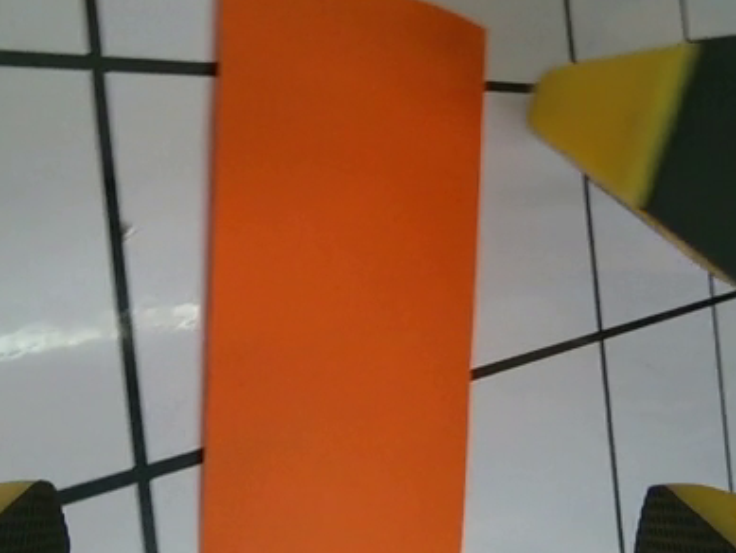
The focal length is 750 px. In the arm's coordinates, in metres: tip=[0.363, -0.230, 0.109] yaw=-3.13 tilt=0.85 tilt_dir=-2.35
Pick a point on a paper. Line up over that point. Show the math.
Paper: pixel (341, 336)
Spot straight below the gripper: (73, 425)
Offset right in the image ≈ 0.078 m
Offset up in the image ≈ 0.019 m
Image right, in the arm's axes = (cos(yaw), sin(yaw)) = (cos(-3.13), sin(-3.13)) = (-1.000, -0.012)
Image up, in the arm's axes = (-sin(yaw), cos(yaw)) = (0.012, -1.000)
Move = offset right × image right + offset up × image up = 0.078 × (-1.000, -0.012) + 0.019 × (0.012, -1.000) = (-0.078, -0.020) m
New position = tip + move = (0.363, -0.230) + (-0.078, -0.020) = (0.285, -0.250) m
Distance to move = √((-0.078)² + (-0.020)²) = 0.081 m
Already lined up (within 0.02 m)? 0.081 ≥ 0.02, so no
